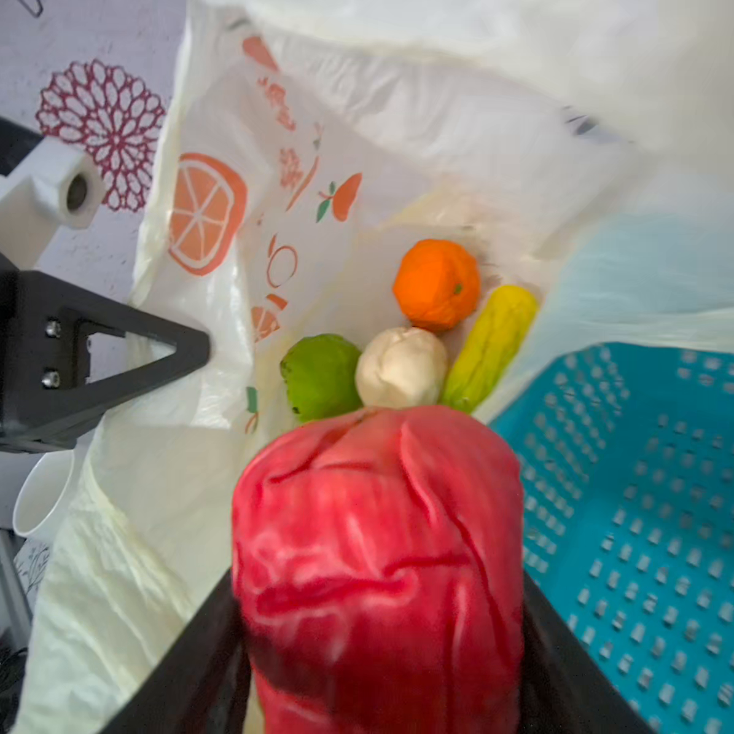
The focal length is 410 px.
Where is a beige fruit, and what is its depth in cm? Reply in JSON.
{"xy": [399, 367], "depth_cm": 27.9}
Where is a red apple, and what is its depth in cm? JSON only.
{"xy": [381, 538], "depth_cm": 7.0}
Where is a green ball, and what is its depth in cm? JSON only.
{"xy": [319, 376], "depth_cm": 32.1}
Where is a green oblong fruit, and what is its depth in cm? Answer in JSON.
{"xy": [488, 348], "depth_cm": 27.8}
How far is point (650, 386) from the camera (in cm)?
25.0
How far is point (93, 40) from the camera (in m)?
0.515
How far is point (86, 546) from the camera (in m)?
0.139
